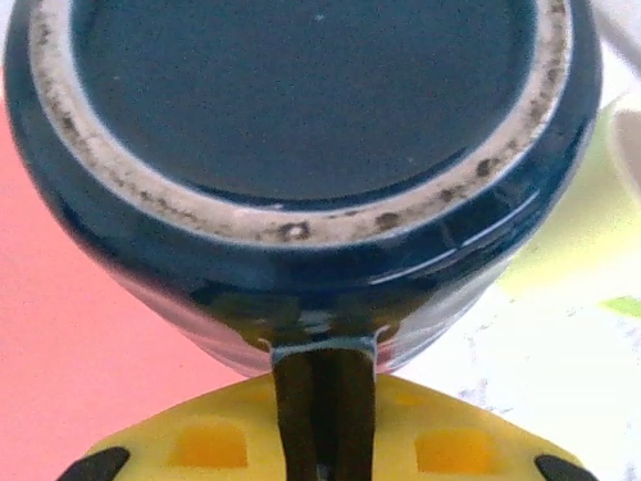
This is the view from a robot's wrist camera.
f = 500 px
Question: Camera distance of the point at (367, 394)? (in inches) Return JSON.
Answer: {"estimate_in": 2.5}

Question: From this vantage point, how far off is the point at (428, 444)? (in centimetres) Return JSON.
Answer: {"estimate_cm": 7.0}

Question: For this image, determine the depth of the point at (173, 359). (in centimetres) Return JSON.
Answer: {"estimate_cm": 20.4}

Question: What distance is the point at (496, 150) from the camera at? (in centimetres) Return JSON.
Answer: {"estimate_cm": 5.5}

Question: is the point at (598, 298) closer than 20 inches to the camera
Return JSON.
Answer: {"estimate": true}

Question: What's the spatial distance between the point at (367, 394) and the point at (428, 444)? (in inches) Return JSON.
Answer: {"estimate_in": 0.5}

